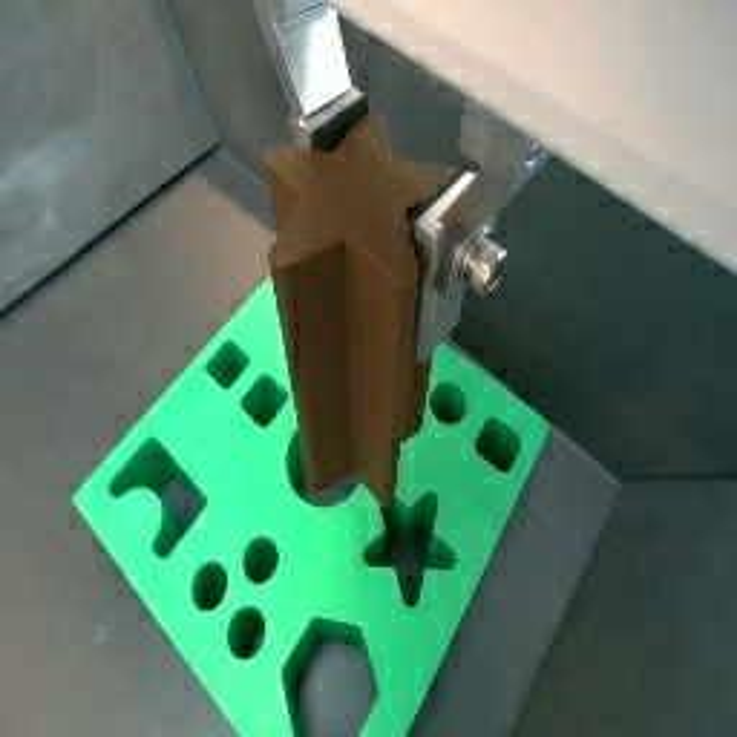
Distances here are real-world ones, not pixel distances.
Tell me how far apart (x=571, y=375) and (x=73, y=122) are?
505mm

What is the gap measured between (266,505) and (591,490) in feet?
0.80

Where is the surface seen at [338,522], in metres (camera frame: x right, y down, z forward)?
(-0.014, 0.073, 0.283)

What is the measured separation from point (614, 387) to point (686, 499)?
70 mm

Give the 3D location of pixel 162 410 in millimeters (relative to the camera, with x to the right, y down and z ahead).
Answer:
(-141, 22, 319)

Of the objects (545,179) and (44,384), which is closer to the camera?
(545,179)

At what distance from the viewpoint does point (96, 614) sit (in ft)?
1.01

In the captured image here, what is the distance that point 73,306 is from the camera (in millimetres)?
427

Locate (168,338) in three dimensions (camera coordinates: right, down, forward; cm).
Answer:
(-17.5, -2.1, 40.9)

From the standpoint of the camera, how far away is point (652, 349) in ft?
0.96

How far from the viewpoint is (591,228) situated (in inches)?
11.50

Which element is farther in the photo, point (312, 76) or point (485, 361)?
point (485, 361)

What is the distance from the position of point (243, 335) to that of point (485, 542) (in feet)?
0.68

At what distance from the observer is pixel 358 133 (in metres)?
0.14

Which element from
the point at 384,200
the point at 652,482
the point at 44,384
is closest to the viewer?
the point at 384,200

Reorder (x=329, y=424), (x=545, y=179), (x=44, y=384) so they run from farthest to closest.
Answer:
(x=44, y=384), (x=545, y=179), (x=329, y=424)

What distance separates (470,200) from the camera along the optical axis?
0.11 meters

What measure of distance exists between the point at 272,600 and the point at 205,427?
10.4 centimetres

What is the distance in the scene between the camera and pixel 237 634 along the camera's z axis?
26.8 cm

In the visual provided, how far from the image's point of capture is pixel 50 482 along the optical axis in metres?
0.35

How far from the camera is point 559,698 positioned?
0.27m

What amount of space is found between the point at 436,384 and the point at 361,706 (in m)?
0.17

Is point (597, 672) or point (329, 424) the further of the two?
point (597, 672)
